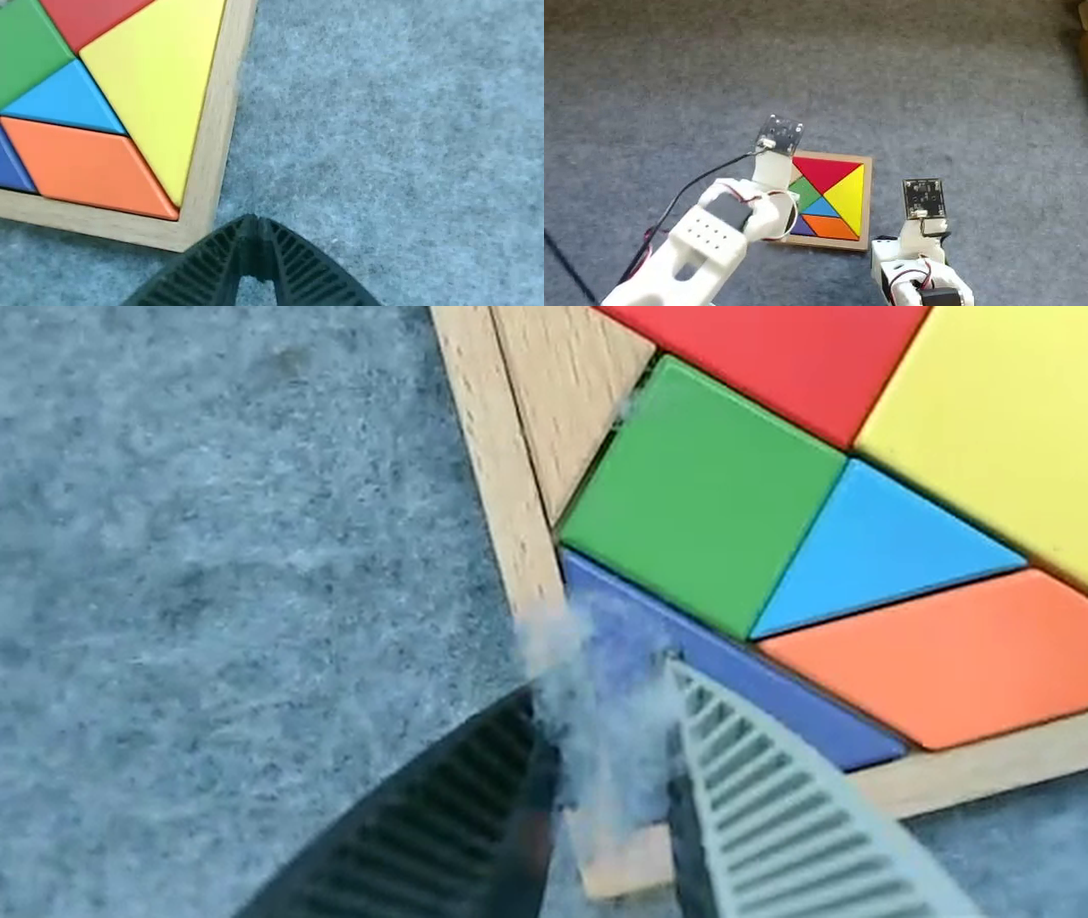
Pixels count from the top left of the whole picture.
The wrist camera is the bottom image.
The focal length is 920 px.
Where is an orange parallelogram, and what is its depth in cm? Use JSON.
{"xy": [987, 658], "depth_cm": 15.2}
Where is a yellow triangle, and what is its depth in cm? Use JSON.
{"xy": [1038, 408], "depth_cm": 15.2}
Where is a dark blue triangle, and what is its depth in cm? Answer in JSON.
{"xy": [751, 680], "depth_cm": 15.2}
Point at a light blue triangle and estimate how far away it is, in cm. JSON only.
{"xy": [884, 549], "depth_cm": 15.1}
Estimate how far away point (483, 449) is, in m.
0.150
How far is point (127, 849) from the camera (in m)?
0.154
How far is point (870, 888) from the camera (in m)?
0.086
